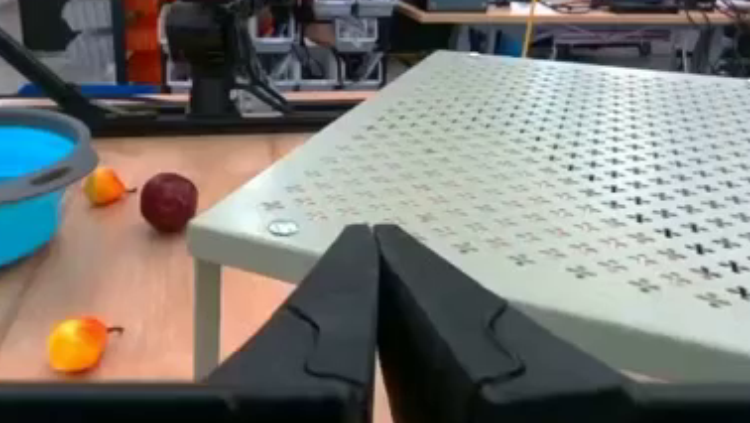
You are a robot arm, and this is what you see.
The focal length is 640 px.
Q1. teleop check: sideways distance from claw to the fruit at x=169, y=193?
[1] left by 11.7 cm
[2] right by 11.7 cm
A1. [1]

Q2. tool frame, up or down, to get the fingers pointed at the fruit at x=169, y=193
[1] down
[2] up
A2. [1]

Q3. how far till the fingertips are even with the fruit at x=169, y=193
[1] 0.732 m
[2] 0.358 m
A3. [2]

